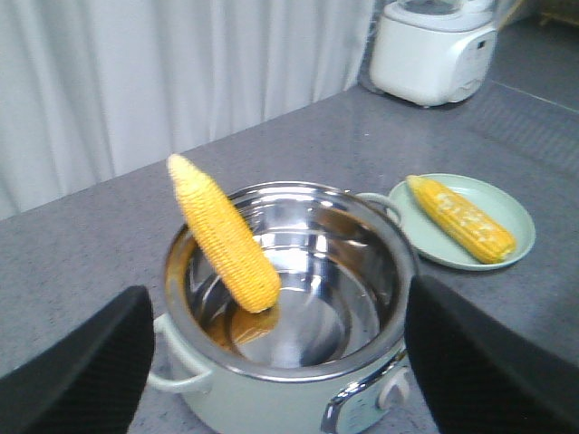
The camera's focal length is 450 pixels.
does point [431, 265] sit further than 120 cm away from the lens

no

Distance from point [530, 99] to point [386, 300]? Answer in a sentence.

It's about 79.2 cm.

How far off is point [530, 99] from whoever took this picture? Answer in a sentence.

It's roughly 100.6 cm from the lens.

So how far away from us is point [293, 42] in this picture? Tell me briefly.

Somewhere near 84.3 cm.

What's the distance from my viewpoint to point [386, 300]? Answer in a sentence.

I'd say 44.3 cm.

How far into the scene is point [320, 130], counting from the camera? Answer in a sentence.

That's 87.8 cm.

How far from the camera would you say point [446, 133] is? Answer in a sentence.

I'd estimate 88.0 cm.

